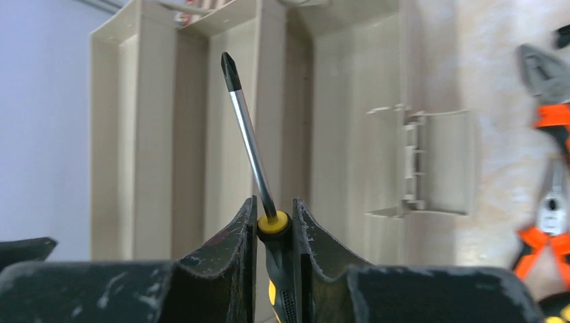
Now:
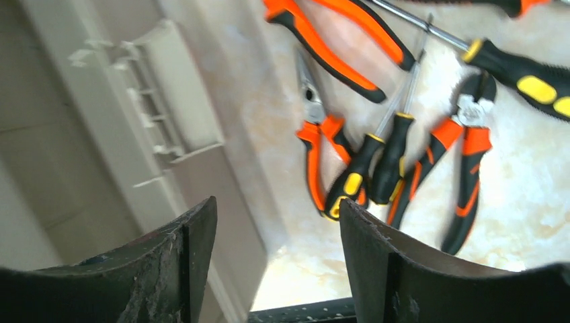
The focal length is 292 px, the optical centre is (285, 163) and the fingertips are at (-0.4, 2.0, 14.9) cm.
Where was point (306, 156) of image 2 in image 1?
[518, 256]
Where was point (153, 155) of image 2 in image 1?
[401, 201]
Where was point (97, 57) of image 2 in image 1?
[397, 117]
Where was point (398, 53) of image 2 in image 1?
out of view
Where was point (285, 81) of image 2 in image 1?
[521, 181]
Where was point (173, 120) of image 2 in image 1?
[427, 179]
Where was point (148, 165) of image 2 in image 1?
[396, 207]
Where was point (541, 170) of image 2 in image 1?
out of view
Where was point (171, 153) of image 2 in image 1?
[412, 203]
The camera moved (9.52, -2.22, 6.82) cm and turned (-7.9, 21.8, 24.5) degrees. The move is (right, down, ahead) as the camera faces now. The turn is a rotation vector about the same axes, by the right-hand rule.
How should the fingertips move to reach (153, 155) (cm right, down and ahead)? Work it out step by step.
Match in image 1: (401, 201)
Lens distortion: small
With the camera's turn undone = (401, 201) rotated by (7.9, -21.8, -24.5) degrees = (284, 135)
Shift in x = 284 − 153 = 131 px
Pixels from centre = 284 − 285 = -1 px
Depth = (focal length × move right − pixels from centre × move ahead) / shift = (292 × 9.52 − (-1) × 6.82) / 131 = (2779.84 − (-6.82)) / 131 = 2786.66 / 131 = 21.3 cm
Right of the camera = (x − centre x) × depth / focal length = (153 − 285) × 21.3 / 292 = -9.6 cm
Down from the camera = (y − centre y) × depth / focal length = (155 − 163) × 21.3 / 292 = -0.6 cm
Offset = (right, down, depth) − fingertips = (-9.6, -0.6, 21.3) − (-0.4, 2.0, 14.9) = (-9.2, -2.6, 6.4) cm
Would the fingertips close on that exact spot? no
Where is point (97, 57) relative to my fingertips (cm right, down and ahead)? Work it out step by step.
Match in image 1: (397, 117)
Lens distortion: small
With the camera's turn undone = (397, 117) rotated by (7.9, -21.8, -24.5) degrees = (249, 60)
Shift in x = 249 − 97 = 152 px
Pixels from centre = 249 − 285 = -36 px
Depth = (focal length × move right − pixels from centre × move ahead) / shift = (292 × 9.52 − (-36) × 6.82) / 152 = (2779.84 − (-245.52)) / 152 = 3025.36 / 152 = 19.9 cm
Right of the camera ≈ -13.0 cm
Down from the camera ≈ -7.3 cm
Offset = (right, down, depth) − fingertips = (-13.0, -7.3, 19.9) − (-0.4, 2.0, 14.9) = (-12.6, -9.3, 5.0) cm
Would the fingertips close on that exact spot? no
